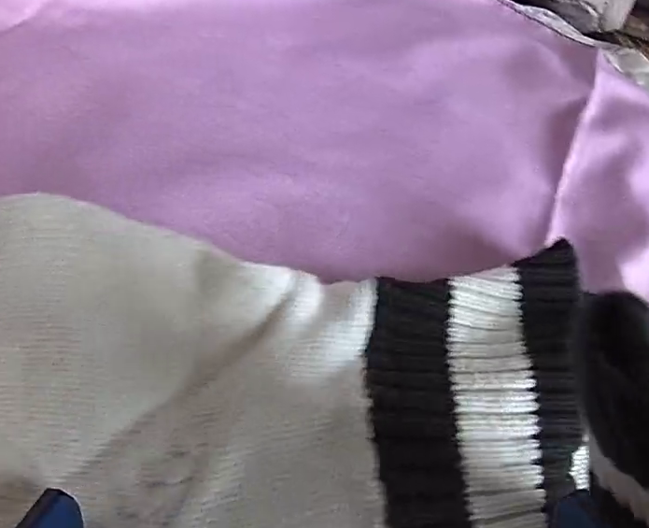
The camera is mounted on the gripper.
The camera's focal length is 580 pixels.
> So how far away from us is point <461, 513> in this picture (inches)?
Approx. 4.8in.
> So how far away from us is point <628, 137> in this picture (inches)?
Approx. 10.1in.
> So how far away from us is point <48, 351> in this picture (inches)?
Approx. 4.8in.
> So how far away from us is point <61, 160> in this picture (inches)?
Approx. 6.9in.
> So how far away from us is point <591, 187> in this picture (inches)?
Approx. 9.4in.
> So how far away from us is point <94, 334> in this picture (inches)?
Approx. 5.0in.
